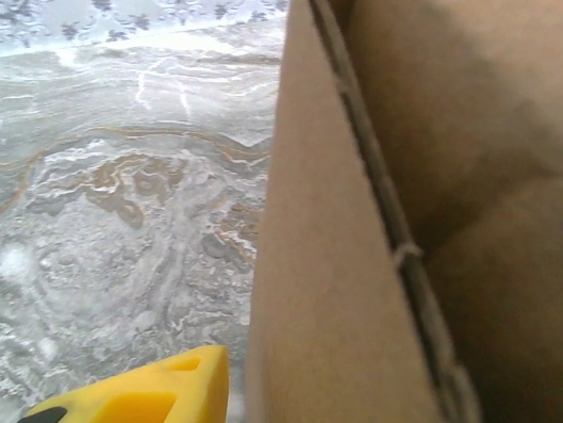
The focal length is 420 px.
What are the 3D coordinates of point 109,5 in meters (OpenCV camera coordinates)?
(-0.125, -0.149, 0.298)

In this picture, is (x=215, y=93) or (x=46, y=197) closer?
(x=46, y=197)

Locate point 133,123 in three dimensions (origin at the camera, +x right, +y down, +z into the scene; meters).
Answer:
(-0.090, -0.053, 0.250)

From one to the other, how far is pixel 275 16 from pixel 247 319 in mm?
261

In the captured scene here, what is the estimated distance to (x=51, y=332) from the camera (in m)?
0.175

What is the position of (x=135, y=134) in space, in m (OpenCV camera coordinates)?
(-0.086, -0.045, 0.244)

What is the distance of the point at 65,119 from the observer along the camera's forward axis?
247mm

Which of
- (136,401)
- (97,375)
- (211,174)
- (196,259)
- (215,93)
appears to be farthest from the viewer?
(215,93)

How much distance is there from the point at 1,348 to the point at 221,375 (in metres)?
0.137

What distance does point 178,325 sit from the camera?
18.2 cm

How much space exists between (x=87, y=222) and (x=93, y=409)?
16.3 centimetres

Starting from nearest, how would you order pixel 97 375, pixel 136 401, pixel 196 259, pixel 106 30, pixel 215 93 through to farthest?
pixel 136 401 → pixel 97 375 → pixel 196 259 → pixel 215 93 → pixel 106 30

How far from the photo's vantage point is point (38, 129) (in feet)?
0.788

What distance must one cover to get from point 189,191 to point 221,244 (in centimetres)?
3.8

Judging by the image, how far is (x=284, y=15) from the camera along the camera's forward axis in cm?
34.4

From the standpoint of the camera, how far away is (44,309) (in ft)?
0.592

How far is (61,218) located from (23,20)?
172 millimetres

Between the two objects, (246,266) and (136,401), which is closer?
(136,401)

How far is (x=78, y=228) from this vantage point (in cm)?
20.5

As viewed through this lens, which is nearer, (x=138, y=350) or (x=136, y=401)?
(x=136, y=401)

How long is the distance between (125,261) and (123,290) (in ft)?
0.049

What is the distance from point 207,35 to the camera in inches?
12.11

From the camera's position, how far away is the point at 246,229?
0.214 m
